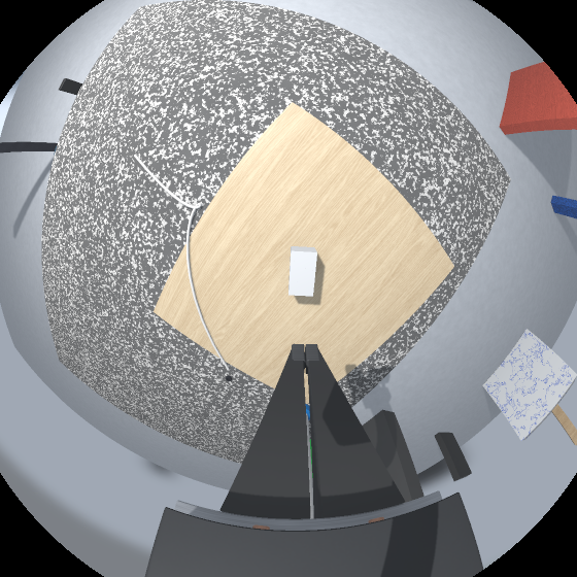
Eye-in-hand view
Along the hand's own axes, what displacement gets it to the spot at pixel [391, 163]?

Right 15.0 cm, up 18.8 cm, forward 20.9 cm

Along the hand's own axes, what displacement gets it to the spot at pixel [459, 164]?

Right 30.6 cm, up 22.3 cm, forward 21.1 cm

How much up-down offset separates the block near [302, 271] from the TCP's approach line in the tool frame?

Up 0.8 cm

